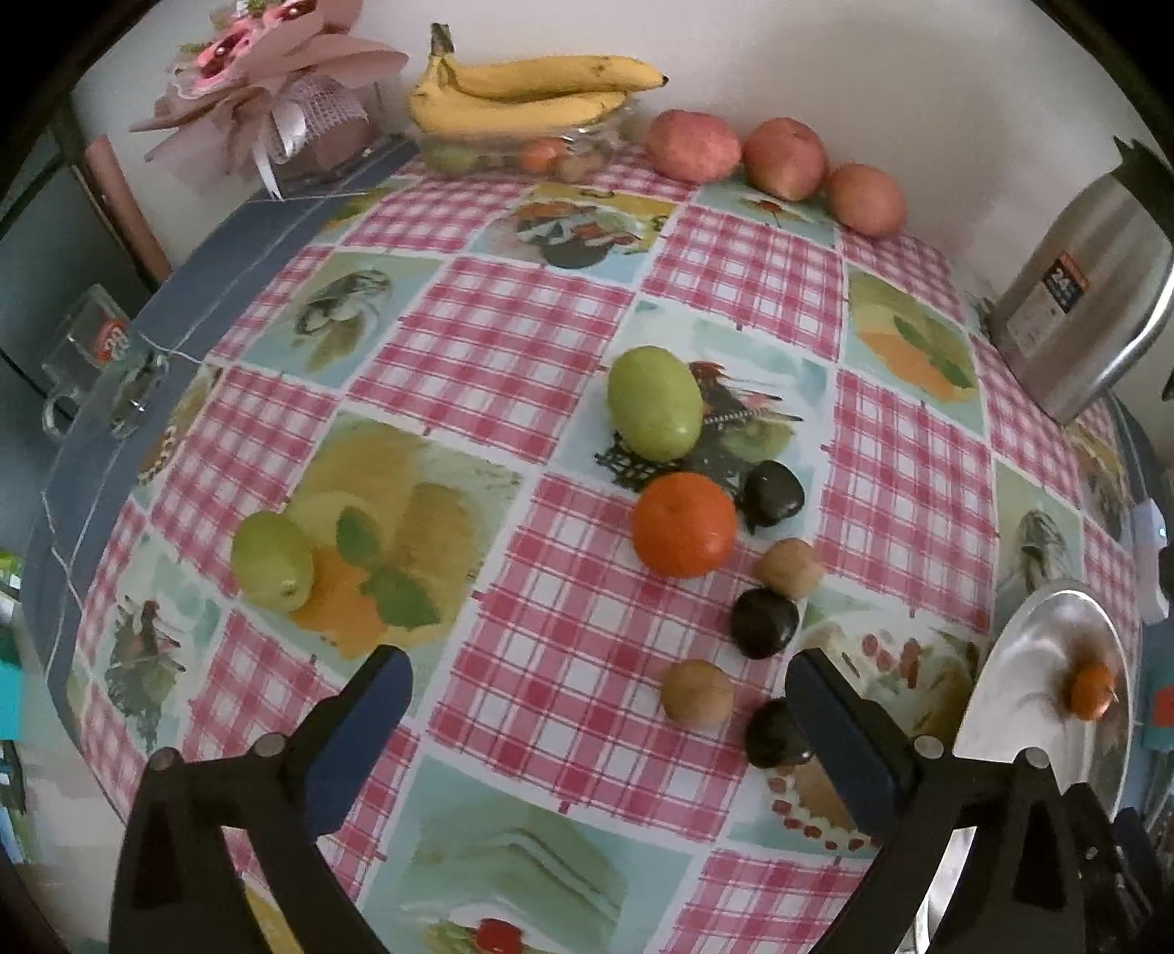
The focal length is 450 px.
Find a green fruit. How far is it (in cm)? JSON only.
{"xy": [654, 395], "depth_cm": 16.8}
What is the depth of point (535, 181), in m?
0.287
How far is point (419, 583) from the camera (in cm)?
17.5
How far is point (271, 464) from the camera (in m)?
0.195
